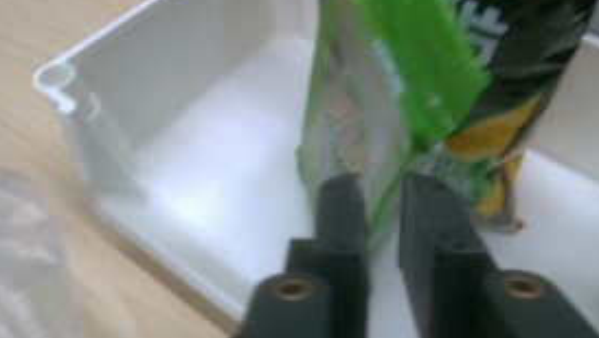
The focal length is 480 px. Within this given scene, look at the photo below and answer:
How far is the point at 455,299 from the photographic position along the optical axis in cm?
7.4

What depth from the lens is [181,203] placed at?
0.286 metres

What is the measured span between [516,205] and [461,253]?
0.227 metres

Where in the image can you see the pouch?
[389,82]

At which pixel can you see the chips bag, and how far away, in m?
(532, 49), 0.181 m

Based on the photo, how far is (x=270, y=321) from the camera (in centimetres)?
6.3

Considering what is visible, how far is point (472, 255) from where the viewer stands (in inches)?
2.87

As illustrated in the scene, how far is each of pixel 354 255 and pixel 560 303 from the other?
0.030 metres

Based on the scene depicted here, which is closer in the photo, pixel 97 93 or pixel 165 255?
pixel 165 255

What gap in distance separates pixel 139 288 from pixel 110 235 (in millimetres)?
39

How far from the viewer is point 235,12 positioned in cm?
32.1

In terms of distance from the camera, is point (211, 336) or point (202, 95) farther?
point (202, 95)

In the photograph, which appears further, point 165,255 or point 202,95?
point 202,95

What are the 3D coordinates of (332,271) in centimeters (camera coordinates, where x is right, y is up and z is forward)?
(0.5, -1.6, 7.5)

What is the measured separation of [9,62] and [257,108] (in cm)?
19.3

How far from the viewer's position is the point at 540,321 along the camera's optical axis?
59mm

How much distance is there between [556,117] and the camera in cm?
27.5

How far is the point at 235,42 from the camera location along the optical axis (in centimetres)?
33.5

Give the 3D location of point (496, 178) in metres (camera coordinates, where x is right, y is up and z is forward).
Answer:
(0.102, -0.005, 0.239)
